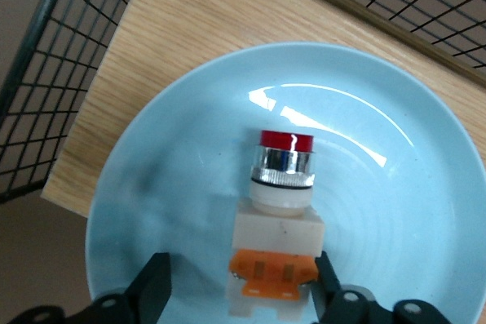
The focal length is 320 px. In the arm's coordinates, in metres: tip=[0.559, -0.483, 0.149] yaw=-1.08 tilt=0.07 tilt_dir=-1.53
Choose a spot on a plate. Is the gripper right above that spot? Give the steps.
Plate: at (402, 199)
Spot straight below the gripper: (241, 265)
Error right in the picture ≈ 0.085 m
Error up in the picture ≈ 0.033 m
Picture right, in the arm's axes = (cos(yaw), sin(yaw)) = (cos(-1.08), sin(-1.08)) = (0.471, -0.882)
Picture up, in the arm's axes = (-sin(yaw), cos(yaw)) = (0.882, 0.471)
Move = error right * picture right + error up * picture up = 0.085 * (0.471, -0.882) + 0.033 * (0.882, 0.471) = (0.069, -0.059) m
New position = tip + move = (0.559, -0.483) + (0.069, -0.059) = (0.628, -0.542) m
Length of the move = sqrt(0.069^2 + (-0.059)^2) = 0.091 m
Lined up (within 0.02 m)? 0.091 >= 0.02, so no
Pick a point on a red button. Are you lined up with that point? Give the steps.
Red button: at (286, 141)
Spot straight below the gripper: (241, 265)
Error right in the picture ≈ 0.020 m
Error up in the picture ≈ 0.067 m
Picture right, in the arm's axes = (cos(yaw), sin(yaw)) = (cos(-1.08), sin(-1.08)) = (0.471, -0.882)
Picture up, in the arm's axes = (-sin(yaw), cos(yaw)) = (0.882, 0.471)
Move = error right * picture right + error up * picture up = 0.020 * (0.471, -0.882) + 0.067 * (0.882, 0.471) = (0.069, 0.014) m
New position = tip + move = (0.559, -0.483) + (0.069, 0.014) = (0.628, -0.469) m
Length of the move = sqrt(0.069^2 + 0.014^2) = 0.070 m
Lined up (within 0.02 m)? 0.070 >= 0.02, so no
